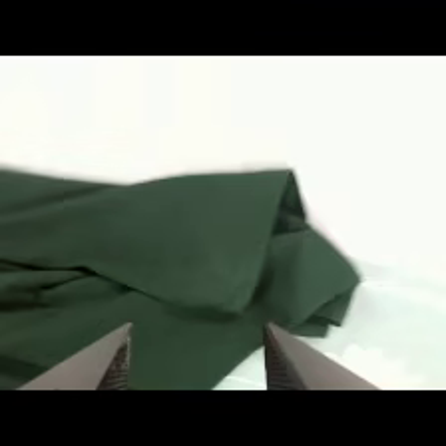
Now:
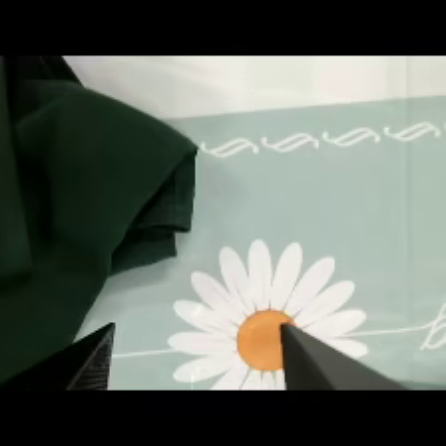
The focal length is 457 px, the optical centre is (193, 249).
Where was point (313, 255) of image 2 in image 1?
[411, 372]
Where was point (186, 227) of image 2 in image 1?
[338, 324]
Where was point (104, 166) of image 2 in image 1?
[308, 272]
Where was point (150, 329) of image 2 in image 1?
hidden
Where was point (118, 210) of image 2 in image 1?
[307, 300]
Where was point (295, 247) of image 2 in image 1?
[401, 362]
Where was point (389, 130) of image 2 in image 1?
out of view
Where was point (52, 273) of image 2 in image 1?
[248, 320]
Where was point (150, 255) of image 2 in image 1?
[310, 332]
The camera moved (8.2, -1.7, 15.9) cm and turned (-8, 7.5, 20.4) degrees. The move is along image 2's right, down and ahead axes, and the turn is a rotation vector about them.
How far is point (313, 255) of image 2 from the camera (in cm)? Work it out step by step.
Same point in image 1: (411, 372)
Lens distortion: small
Corrected for the turn = (411, 372) rotated by (8, -7.5, -20.4) degrees = (356, 235)
Shift in x = 356 - 313 = 43 px
Pixels from centre = 356 - 193 = 163 px
Depth = (focal length * move right - pixels from centre * move ahead) / shift = (457 * 8.2 - 163 * 15.9) / 43 = (3747.4 - 2591.7) / 43 = 1155.7 / 43 = 26.9 cm
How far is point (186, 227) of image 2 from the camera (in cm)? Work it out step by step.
Same point in image 1: (338, 324)
Lens distortion: small
Corrected for the turn = (338, 324) rotated by (8, -7.5, -20.4) degrees = (280, 217)
Shift in x = 280 - 186 = 94 px
Pixels from centre = 280 - 193 = 87 px
Depth = (focal length * move right - pixels from centre * move ahead) / shift = (457 * 8.2 - 87 * 15.9) / 94 = (3747.4 - 1383.3) / 94 = 2364.1 / 94 = 25.1 cm
